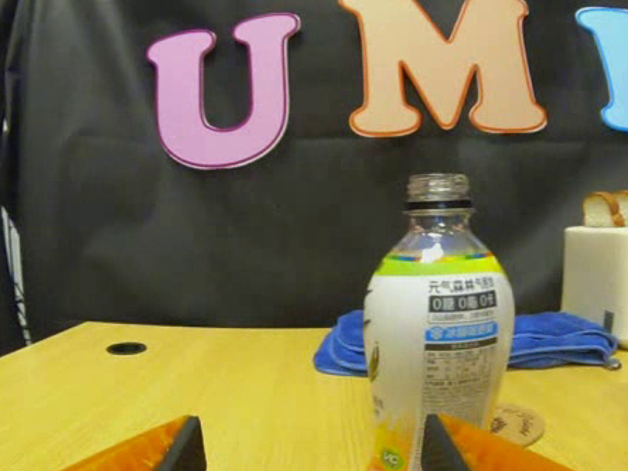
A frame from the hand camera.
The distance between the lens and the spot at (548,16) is 0.728 metres.
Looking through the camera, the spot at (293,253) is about 0.804 metres away.
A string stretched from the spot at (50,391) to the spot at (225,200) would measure 0.495 metres.
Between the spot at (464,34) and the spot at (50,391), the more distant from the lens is the spot at (464,34).
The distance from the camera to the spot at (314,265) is 0.803 metres.
